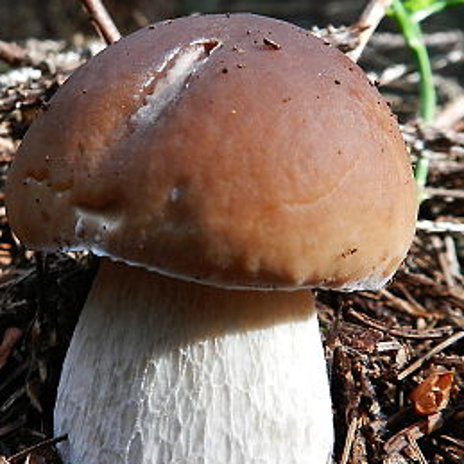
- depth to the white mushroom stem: 152 millimetres.
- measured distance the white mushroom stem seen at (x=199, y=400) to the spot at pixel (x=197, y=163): 52 millimetres.
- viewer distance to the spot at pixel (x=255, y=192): 126 millimetres.
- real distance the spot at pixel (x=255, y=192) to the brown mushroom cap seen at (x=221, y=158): 8 millimetres.
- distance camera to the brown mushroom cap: 127 millimetres.
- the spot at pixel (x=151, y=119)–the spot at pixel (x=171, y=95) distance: 6 millimetres.
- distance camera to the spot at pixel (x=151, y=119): 134 millimetres.
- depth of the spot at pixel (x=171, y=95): 136 millimetres.
